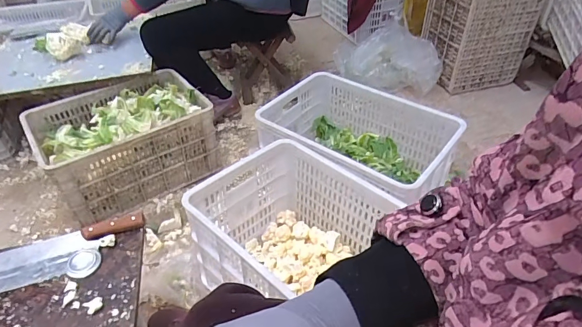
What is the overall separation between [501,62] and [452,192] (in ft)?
5.511

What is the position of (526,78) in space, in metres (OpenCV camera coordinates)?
(1.120, -0.405, 1.870)

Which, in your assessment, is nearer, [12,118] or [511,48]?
[12,118]

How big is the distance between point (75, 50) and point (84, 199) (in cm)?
71.6

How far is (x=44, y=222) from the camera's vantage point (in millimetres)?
1295

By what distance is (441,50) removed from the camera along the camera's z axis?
176.7 centimetres

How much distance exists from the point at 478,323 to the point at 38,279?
791 millimetres

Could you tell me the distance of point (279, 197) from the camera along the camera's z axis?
1165 millimetres

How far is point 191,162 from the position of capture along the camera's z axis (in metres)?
1.380

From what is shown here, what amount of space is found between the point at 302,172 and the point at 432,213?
732 millimetres

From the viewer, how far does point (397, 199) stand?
37.20 inches

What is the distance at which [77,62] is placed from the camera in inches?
59.83

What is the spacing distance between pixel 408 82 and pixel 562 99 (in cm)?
165.9

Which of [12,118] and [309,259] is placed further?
[12,118]

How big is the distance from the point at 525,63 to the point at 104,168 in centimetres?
181.9

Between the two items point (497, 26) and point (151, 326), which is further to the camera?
point (497, 26)

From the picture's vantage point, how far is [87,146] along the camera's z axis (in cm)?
127.6

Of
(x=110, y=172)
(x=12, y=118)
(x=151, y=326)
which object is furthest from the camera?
(x=12, y=118)

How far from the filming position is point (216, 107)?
1714 mm

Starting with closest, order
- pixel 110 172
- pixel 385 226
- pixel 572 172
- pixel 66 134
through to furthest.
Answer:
pixel 572 172 < pixel 385 226 < pixel 110 172 < pixel 66 134

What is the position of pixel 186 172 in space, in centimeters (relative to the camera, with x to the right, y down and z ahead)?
(-36.8, 3.4, 139.0)

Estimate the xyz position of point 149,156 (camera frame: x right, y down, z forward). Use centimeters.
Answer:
(-45.6, -2.1, 126.3)

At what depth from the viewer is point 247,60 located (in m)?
2.366
